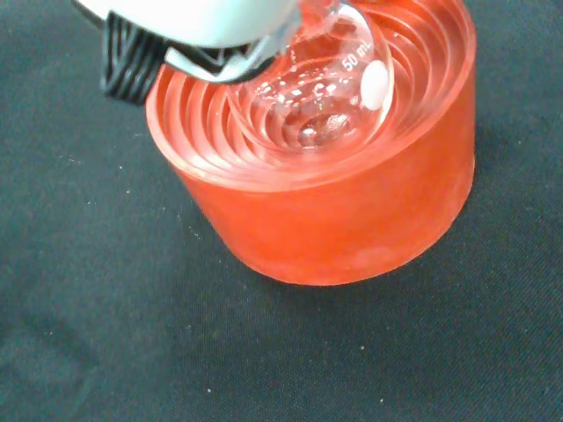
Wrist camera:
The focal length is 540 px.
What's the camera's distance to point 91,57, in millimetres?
275 mm
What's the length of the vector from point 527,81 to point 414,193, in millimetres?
84 mm
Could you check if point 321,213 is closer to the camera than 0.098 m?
no
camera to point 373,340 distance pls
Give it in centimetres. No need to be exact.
15 cm
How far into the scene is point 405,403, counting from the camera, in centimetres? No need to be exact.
14 cm
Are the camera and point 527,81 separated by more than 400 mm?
no
